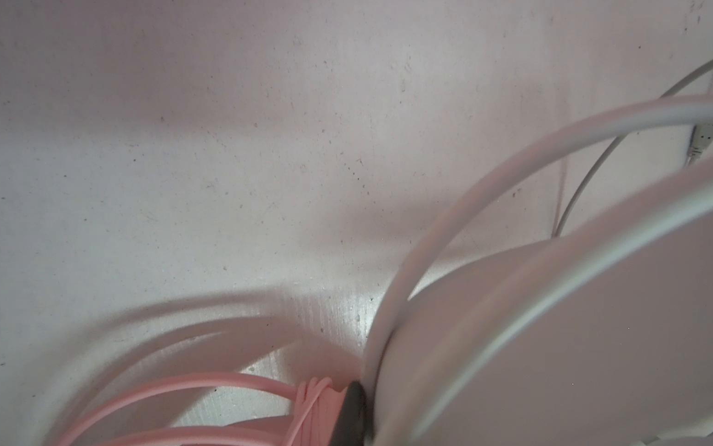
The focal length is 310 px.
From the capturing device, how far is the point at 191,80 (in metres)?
0.145

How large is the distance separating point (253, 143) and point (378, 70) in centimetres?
7.7

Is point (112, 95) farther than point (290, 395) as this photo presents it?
No

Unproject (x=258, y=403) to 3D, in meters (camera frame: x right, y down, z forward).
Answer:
(-0.060, 0.104, 0.192)

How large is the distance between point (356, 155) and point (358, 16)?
2.60 inches

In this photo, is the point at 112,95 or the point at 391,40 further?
the point at 391,40

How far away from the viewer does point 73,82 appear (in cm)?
13.3

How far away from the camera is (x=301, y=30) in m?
0.154

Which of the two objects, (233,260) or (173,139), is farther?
(233,260)

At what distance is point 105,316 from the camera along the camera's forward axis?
155 mm

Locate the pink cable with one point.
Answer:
(304, 432)

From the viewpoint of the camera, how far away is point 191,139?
15.0cm

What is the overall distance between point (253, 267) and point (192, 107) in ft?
0.261

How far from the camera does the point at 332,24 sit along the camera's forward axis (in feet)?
0.518

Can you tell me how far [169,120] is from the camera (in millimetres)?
146

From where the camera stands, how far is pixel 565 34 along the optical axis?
20.3cm

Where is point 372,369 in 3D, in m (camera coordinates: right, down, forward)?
(0.005, 0.039, 0.087)

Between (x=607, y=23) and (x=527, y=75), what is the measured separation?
7.7cm
